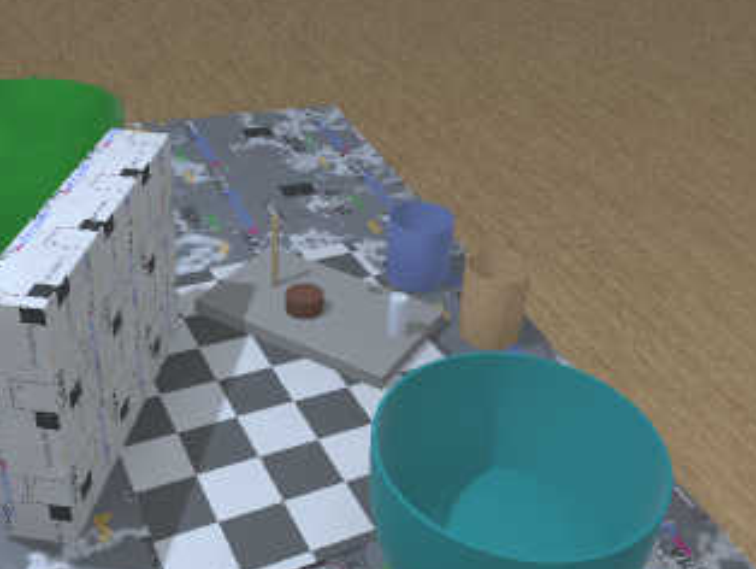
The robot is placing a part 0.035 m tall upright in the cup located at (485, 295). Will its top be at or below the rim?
Yes.
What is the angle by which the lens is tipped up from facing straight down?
57 degrees.
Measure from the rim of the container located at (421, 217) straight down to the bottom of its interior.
0.062 m.
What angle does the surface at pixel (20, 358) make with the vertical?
0 degrees.
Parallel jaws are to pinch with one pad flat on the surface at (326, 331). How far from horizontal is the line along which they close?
90 degrees.
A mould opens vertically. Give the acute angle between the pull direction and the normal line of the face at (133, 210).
89 degrees.
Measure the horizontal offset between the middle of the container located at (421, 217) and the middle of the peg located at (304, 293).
0.131 m.
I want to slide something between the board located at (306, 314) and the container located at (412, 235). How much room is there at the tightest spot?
0.024 m.
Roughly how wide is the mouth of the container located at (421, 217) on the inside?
0.058 m.
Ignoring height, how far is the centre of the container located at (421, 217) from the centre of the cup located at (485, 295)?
0.101 m.
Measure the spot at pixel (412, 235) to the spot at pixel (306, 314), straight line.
0.121 m.
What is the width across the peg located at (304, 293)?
0.032 m.
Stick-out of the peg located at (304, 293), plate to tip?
0.016 m.
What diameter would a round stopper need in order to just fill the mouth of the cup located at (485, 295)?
0.053 m.
